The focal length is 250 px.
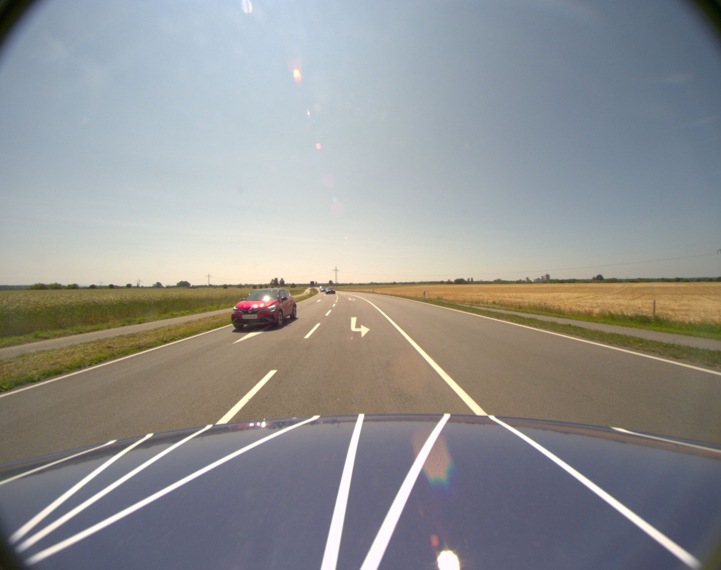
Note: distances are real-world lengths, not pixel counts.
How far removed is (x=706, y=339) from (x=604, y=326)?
3.37 m

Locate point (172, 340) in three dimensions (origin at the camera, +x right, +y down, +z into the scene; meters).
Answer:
(-6.35, 1.78, 8.51)

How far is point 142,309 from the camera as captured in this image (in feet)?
51.9

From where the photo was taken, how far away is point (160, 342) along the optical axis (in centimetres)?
784

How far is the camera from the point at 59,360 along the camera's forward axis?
21.5 feet

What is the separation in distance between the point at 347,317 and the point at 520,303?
52.3 feet

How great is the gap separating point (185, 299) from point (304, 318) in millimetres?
12165

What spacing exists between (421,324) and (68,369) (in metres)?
10.2

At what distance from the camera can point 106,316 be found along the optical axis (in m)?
13.5

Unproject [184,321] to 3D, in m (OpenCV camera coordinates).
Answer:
(-10.28, 1.95, 14.65)

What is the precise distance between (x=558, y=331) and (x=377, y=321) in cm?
658

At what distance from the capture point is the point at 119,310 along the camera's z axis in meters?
14.4

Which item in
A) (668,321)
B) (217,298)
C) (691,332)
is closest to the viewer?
(691,332)

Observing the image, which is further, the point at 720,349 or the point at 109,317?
the point at 109,317

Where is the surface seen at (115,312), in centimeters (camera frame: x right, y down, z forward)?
(-1355, 139, 1394)

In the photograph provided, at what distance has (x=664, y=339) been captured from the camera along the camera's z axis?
8839 millimetres

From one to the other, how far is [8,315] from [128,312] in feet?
16.0

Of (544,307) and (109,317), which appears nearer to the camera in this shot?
(109,317)

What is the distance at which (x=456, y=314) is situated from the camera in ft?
42.7

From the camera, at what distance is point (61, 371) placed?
545cm

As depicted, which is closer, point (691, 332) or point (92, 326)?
point (691, 332)

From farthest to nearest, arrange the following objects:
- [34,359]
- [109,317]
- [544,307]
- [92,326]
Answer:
[544,307] → [109,317] → [92,326] → [34,359]

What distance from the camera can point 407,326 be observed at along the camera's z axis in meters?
9.77
